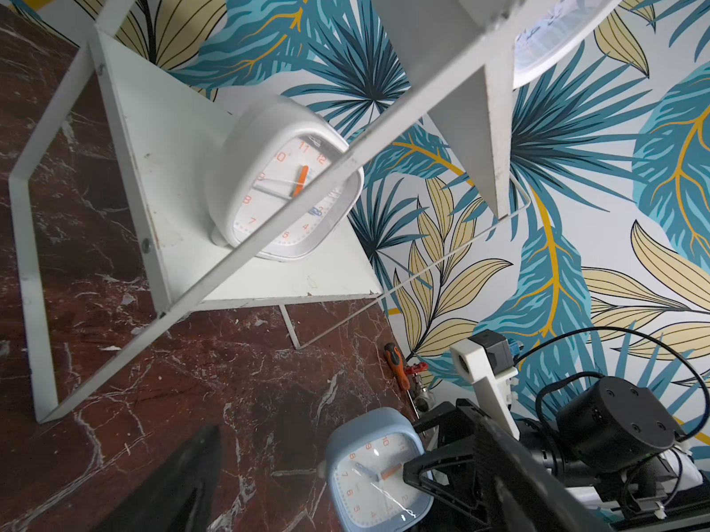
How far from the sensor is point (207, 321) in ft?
1.147

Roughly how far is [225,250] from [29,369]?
0.170 meters

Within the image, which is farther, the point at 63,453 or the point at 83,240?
the point at 83,240

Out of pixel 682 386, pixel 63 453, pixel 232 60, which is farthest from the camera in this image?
pixel 682 386

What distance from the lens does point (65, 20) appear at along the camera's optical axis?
15.52 inches

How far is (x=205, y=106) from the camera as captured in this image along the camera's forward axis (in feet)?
0.865

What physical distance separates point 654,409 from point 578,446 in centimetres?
6.7

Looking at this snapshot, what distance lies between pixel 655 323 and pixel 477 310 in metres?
0.327

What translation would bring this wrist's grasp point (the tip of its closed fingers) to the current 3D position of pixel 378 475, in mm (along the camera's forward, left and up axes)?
(169, -22, -123)

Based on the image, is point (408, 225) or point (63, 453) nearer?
point (63, 453)

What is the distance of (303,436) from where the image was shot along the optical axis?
0.383 m

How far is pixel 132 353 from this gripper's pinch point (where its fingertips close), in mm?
143

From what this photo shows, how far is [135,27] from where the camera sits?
1.434 feet

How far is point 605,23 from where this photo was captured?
2.215ft

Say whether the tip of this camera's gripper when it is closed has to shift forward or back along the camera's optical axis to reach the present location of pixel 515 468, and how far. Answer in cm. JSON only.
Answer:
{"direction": "back", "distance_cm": 2.2}

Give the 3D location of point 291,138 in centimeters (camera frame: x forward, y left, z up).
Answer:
(16.1, 3.5, 6.5)

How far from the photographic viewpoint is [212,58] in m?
0.524

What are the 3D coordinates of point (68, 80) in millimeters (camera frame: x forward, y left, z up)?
(215, 213, 130)

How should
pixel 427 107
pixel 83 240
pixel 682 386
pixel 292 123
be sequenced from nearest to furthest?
pixel 427 107
pixel 292 123
pixel 83 240
pixel 682 386

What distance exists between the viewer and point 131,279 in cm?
30.0

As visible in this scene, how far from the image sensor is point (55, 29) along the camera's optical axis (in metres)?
0.395

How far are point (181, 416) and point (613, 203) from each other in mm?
844

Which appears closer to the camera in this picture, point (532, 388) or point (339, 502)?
point (339, 502)

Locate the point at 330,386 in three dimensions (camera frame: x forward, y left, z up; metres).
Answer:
(0.477, 0.040, -0.180)

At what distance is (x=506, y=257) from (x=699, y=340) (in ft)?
1.176

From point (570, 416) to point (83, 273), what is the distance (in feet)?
1.529

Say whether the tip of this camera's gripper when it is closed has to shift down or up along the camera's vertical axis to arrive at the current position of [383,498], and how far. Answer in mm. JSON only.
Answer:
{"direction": "down", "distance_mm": 144}
